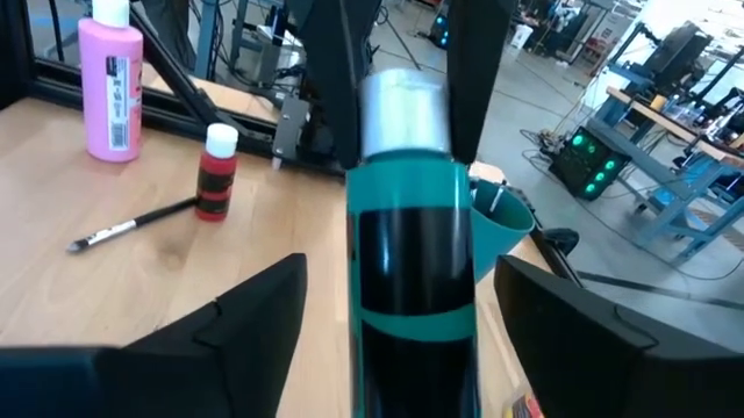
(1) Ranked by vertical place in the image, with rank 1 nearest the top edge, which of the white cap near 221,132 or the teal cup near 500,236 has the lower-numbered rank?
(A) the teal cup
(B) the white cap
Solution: B
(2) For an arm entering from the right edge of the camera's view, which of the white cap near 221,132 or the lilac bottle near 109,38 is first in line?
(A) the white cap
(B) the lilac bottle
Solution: A
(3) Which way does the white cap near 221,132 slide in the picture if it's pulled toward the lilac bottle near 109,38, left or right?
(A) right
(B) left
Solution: B
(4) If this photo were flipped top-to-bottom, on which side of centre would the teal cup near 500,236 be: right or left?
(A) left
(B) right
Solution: B
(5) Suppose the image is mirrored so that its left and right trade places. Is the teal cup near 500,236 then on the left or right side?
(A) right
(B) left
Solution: B
